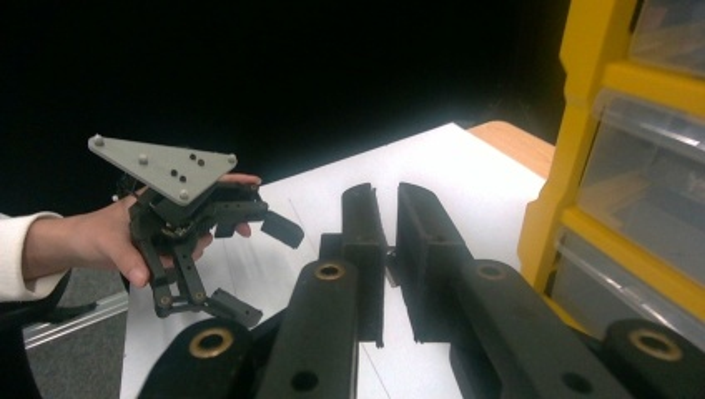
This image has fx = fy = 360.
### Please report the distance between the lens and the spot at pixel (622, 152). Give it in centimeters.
19.3cm.

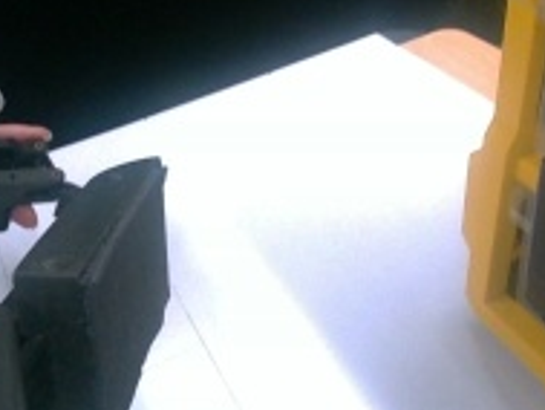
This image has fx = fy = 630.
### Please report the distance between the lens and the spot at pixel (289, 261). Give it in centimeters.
40.8cm.

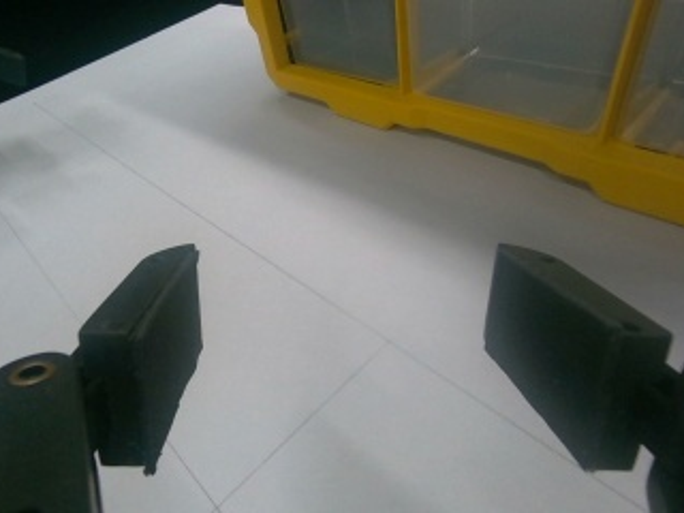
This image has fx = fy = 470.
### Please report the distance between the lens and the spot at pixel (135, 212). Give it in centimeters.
30.6cm.

